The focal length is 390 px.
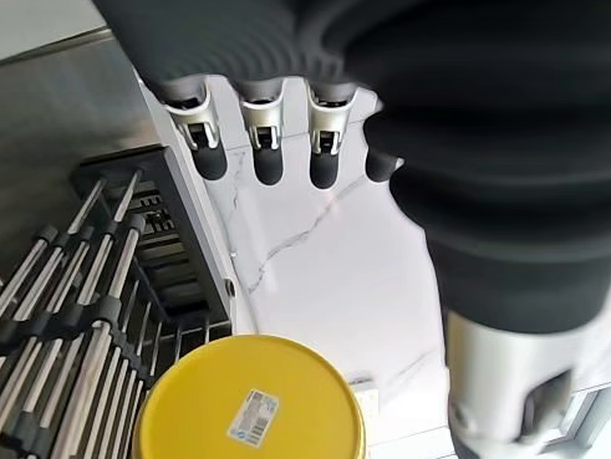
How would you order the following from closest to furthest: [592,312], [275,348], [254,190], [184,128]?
[592,312], [184,128], [275,348], [254,190]

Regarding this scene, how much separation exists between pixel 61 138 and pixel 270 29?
0.354 meters

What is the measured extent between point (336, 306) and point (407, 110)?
68.5 cm

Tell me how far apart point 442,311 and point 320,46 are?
5.3 centimetres

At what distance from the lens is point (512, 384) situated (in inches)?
2.79

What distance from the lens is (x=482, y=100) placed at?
0.170 ft

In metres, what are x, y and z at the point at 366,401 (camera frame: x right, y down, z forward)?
(0.141, 0.397, 0.874)

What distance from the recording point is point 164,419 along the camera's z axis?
0.315 meters

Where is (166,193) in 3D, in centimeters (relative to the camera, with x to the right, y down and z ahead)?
(-13.4, -3.4, 38.9)

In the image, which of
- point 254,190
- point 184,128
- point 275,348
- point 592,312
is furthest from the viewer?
point 254,190

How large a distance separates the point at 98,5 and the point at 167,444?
12.44 inches

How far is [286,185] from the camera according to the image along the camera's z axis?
1.924ft

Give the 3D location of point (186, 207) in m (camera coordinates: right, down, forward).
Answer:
(-0.119, -0.022, 0.403)

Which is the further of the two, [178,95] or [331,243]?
[331,243]

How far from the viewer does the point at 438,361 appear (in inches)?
33.52

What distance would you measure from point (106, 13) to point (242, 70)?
24 mm

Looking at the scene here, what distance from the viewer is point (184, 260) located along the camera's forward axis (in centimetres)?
43.7

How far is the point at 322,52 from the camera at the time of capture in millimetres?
69

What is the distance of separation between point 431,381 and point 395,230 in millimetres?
457

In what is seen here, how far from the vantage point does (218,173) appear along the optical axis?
0.181 meters

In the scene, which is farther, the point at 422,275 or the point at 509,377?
the point at 422,275

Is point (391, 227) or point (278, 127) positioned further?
point (391, 227)

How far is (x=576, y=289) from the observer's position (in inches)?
2.28
